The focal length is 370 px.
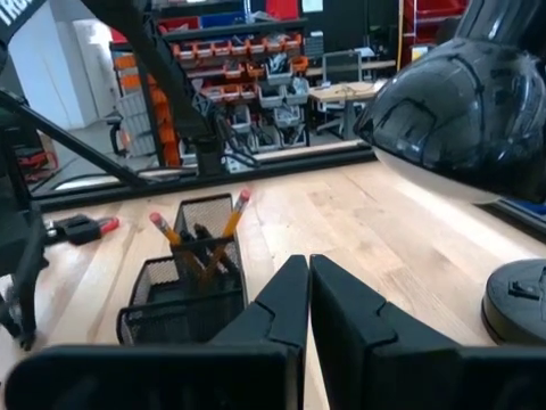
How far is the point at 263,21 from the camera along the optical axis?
211.8 centimetres

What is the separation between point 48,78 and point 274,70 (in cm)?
338.0

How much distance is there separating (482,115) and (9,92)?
0.677 metres

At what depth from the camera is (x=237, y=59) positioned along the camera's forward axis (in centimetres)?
213.6

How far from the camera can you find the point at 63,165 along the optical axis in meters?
3.514

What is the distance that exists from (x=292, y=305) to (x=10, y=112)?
28.12 inches

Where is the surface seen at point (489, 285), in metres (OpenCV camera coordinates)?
(0.187, 0.069, 0.316)

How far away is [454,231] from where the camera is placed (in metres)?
0.451

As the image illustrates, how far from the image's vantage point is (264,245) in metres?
0.472

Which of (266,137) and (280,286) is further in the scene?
(266,137)

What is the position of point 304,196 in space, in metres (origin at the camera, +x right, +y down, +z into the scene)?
(0.051, -0.014, 0.608)

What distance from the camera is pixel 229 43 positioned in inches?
83.33

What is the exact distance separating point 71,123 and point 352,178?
15.178 feet

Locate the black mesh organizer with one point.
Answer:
[183, 298]

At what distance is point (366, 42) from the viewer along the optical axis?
355.8cm

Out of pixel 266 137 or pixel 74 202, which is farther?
pixel 266 137

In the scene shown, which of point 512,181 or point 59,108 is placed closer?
point 512,181

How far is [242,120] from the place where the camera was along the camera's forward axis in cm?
227.8
